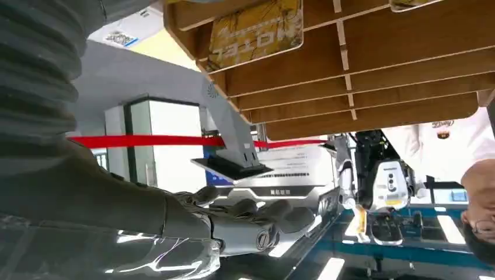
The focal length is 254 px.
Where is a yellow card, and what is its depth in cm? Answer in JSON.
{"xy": [257, 32], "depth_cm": 13.6}
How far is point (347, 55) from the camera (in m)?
0.189
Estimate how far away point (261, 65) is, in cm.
21.7
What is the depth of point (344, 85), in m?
0.210
